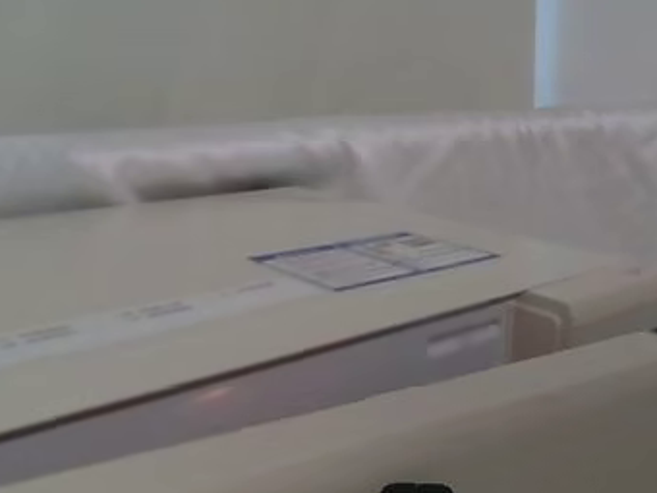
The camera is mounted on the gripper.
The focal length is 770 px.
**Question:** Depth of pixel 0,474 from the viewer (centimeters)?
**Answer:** 17 cm

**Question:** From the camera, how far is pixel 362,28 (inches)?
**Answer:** 29 in

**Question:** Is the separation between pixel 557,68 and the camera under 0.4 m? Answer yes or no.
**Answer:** no

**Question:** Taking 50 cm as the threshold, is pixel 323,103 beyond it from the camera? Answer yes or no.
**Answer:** yes

